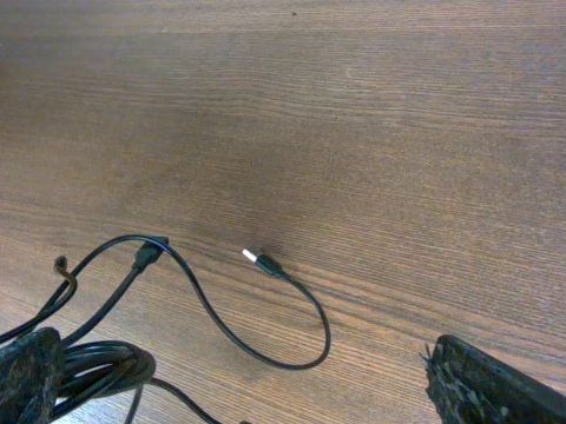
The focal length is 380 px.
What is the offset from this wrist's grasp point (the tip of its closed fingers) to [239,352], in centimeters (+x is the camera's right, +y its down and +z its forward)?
(-2.5, 7.3, 19.6)

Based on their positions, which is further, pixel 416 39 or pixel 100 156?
pixel 100 156

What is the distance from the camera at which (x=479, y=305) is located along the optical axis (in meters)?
0.27

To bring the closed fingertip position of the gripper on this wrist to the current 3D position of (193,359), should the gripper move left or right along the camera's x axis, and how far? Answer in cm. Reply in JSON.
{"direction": "left", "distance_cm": 6.2}

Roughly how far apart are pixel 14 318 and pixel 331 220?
1.039 feet

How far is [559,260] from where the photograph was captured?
26.7 centimetres

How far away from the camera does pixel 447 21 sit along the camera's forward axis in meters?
0.36

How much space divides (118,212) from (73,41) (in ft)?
0.94

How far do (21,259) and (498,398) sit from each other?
432mm

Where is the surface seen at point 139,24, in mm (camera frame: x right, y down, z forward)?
(-181, -237, 466)

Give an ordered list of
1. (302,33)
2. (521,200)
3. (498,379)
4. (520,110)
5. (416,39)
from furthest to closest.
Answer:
(302,33)
(416,39)
(520,110)
(521,200)
(498,379)

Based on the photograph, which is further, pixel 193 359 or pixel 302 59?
pixel 302 59

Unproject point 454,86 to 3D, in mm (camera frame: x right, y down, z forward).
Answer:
(143, -105, 333)

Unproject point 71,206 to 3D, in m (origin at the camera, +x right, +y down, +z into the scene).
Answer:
(-0.222, -0.005, 0.383)

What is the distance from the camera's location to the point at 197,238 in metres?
0.34

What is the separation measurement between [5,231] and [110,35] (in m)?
0.27

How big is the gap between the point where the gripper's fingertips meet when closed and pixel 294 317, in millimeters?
203

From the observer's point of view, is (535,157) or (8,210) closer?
(535,157)

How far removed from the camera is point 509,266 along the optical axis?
0.892 ft

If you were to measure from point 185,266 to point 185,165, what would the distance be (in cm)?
10.3

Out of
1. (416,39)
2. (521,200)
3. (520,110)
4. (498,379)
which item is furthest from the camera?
(416,39)

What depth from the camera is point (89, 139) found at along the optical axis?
16.25 inches

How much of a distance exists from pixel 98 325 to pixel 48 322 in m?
0.06

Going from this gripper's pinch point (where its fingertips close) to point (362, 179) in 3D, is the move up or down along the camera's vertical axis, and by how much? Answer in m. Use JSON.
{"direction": "up", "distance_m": 0.061}

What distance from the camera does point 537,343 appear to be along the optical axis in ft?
0.83

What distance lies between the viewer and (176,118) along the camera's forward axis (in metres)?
0.39

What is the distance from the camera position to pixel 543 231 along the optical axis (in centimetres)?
27.6
